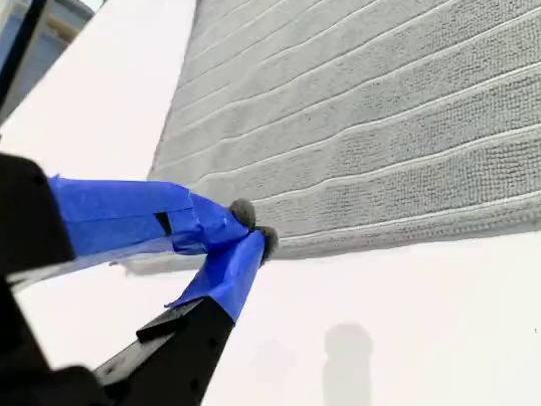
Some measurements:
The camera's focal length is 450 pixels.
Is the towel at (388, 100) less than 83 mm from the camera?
no
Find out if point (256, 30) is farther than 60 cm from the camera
no
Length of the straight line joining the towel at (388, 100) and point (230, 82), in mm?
approx 146 mm
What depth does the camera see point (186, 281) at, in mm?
It's 272 mm away.
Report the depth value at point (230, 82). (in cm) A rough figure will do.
Point (230, 82) sits about 32 cm away.
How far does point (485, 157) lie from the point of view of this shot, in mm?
162 mm or so.
